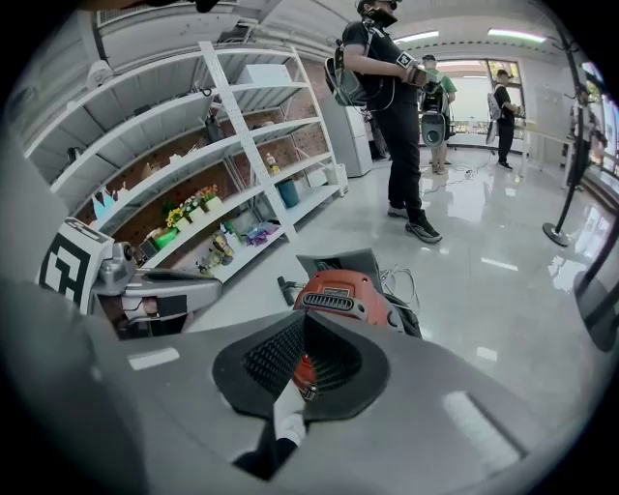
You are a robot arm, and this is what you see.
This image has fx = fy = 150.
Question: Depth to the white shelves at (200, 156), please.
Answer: 700 mm

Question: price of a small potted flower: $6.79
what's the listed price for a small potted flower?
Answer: it's listed at $6.79.

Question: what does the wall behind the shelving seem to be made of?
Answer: looks like brick

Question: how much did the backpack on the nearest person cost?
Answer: can't tell from the photo

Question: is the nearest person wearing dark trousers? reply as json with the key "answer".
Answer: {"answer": "yes"}

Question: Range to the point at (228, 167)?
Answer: 1296 mm

